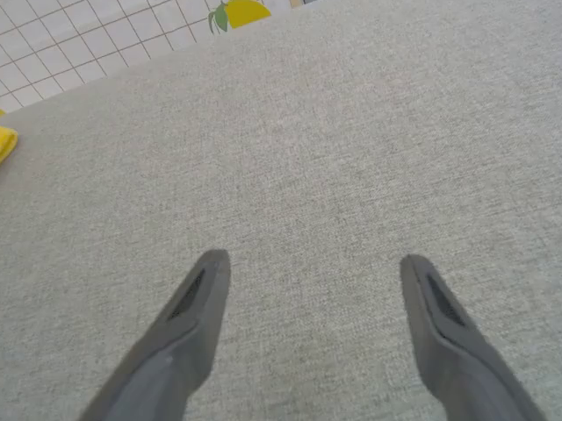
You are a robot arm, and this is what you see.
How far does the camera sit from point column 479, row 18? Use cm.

23.3 cm

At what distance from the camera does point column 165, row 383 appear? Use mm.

71 mm

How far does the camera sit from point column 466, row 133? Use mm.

168 mm

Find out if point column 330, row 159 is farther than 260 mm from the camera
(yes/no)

No

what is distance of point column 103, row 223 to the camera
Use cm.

20.0 cm

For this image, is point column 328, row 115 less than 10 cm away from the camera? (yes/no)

No

